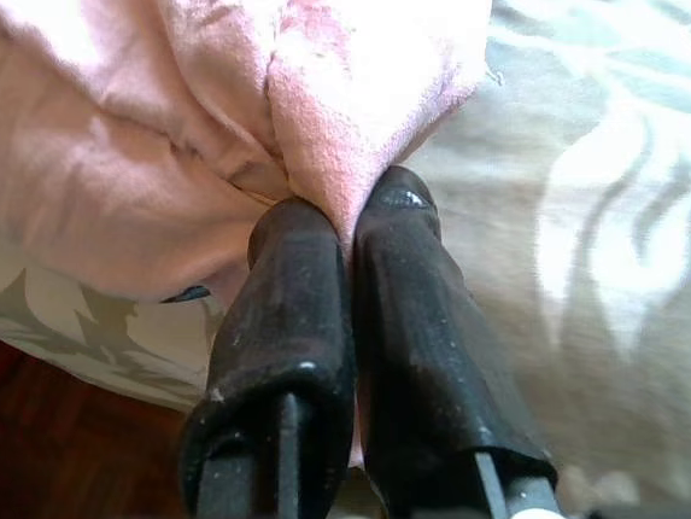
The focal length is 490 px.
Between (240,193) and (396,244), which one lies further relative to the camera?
(240,193)

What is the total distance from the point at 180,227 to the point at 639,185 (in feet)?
0.451

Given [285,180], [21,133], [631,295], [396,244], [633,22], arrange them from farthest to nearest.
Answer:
[633,22], [631,295], [21,133], [285,180], [396,244]

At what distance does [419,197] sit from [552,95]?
4.02 inches

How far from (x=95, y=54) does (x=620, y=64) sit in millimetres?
159

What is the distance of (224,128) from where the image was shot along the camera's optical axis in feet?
0.310

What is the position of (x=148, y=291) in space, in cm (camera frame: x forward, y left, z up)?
(12.5, 5.2, -0.8)

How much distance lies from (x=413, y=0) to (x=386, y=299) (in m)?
0.059

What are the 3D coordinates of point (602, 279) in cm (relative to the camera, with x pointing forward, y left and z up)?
(14.5, -7.7, -0.6)

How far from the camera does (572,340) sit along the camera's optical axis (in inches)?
5.65

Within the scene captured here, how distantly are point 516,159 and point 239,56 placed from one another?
0.333 ft

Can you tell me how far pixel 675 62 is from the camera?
0.531 ft

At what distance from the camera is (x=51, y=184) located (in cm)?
12.0

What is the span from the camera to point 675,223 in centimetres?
14.9

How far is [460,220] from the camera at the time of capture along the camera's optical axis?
0.147 meters

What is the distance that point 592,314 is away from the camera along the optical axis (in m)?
0.144

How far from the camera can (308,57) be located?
0.079 metres

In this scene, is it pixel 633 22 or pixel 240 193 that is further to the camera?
pixel 633 22

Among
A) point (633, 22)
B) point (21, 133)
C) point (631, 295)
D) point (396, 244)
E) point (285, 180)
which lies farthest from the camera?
point (633, 22)

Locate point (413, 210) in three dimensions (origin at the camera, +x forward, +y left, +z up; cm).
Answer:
(7.8, -1.1, 0.8)

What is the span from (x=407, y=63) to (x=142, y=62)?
58mm

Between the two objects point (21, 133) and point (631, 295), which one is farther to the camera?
point (631, 295)

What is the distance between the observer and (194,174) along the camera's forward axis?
0.104m
